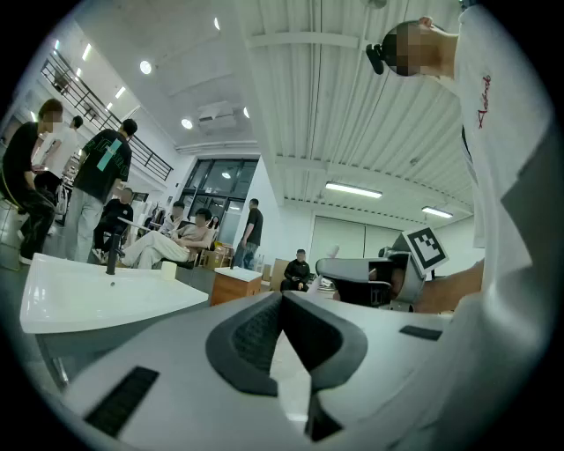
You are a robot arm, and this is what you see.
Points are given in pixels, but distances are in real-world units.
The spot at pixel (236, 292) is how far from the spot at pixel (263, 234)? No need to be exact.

2.8 m

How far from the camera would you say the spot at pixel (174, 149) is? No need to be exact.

4.9 m

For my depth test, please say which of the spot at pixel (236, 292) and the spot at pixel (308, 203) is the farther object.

the spot at pixel (308, 203)

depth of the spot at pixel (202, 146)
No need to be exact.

4.9 m

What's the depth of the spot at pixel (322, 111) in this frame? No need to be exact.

1.4 m

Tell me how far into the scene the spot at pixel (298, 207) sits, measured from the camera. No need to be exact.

4.1 m

